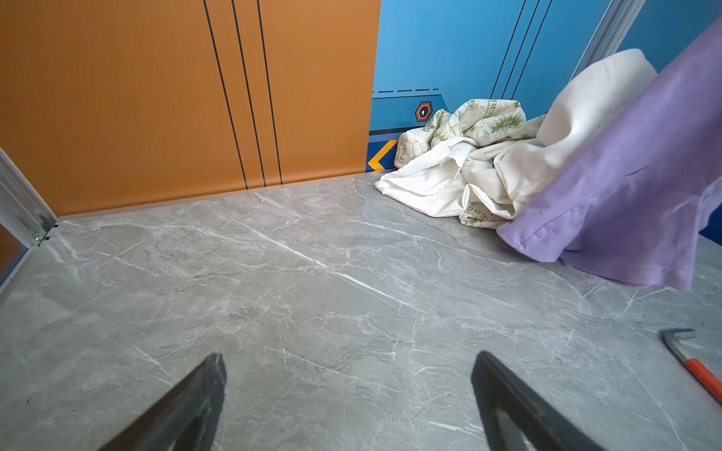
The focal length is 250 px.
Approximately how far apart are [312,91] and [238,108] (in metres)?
0.136

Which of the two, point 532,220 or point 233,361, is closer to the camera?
point 233,361

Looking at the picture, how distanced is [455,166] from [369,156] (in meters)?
0.202

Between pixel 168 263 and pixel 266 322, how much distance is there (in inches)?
7.07

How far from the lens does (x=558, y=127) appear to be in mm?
379

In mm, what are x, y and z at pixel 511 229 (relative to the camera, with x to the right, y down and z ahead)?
(234, 6, 407)

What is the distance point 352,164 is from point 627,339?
0.519 meters

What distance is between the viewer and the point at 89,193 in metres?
0.432

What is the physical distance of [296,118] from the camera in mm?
487

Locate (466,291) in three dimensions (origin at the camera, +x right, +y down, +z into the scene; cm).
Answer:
(14.8, 8.8, 36.9)

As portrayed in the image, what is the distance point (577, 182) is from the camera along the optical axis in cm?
34.7

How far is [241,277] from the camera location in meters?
0.354

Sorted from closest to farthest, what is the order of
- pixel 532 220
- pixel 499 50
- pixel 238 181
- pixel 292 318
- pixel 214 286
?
pixel 292 318 < pixel 214 286 < pixel 532 220 < pixel 238 181 < pixel 499 50

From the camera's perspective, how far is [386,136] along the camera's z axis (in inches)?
23.21

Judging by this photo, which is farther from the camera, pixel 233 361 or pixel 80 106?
pixel 80 106

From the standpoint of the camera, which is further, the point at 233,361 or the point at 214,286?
the point at 214,286

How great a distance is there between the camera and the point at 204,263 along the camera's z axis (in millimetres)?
363

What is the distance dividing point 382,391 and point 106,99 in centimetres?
53.7

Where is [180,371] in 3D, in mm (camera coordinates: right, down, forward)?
(-190, 144, 263)

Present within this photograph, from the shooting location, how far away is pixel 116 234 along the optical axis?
388mm

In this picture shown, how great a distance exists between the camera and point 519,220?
40.3 cm

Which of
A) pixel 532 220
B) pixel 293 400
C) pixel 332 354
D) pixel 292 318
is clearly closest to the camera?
pixel 293 400

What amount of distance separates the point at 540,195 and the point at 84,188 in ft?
2.451
